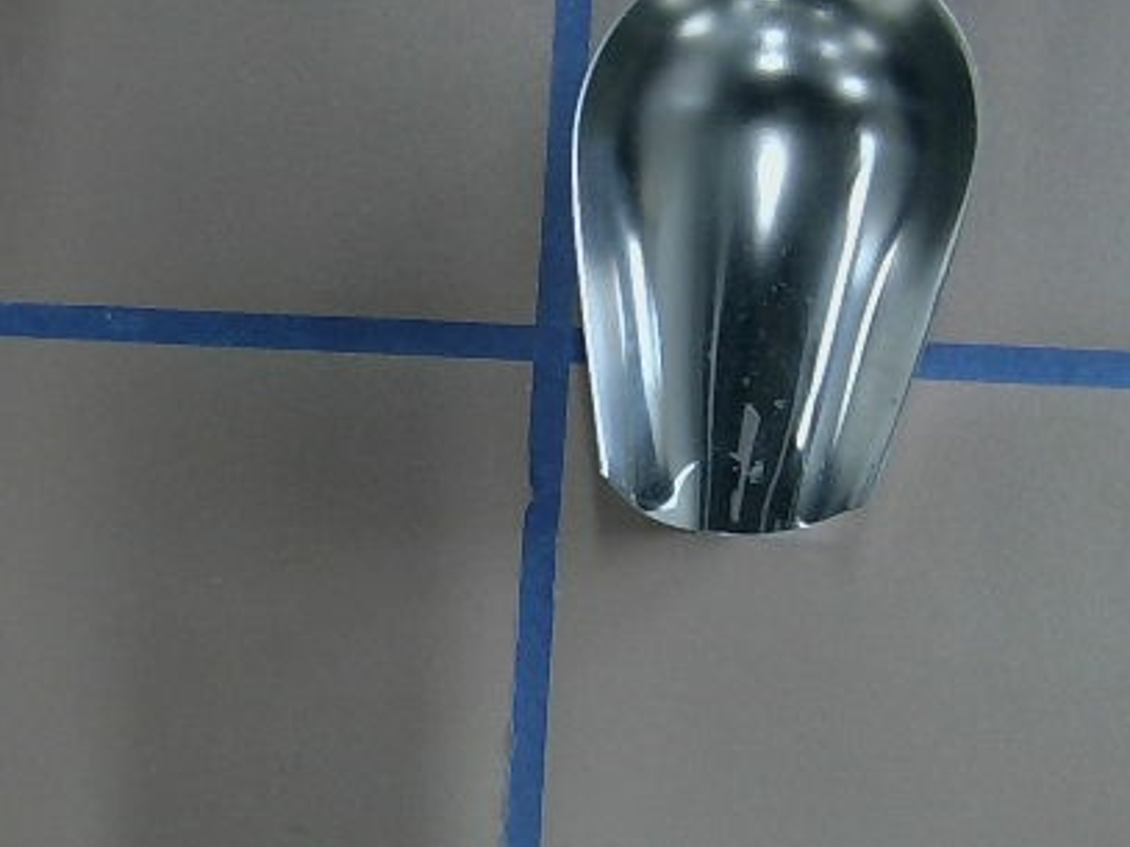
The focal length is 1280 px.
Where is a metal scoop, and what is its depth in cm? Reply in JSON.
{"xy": [773, 234], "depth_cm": 31.8}
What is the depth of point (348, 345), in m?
0.360
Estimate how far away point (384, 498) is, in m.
0.359
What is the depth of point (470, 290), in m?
0.358
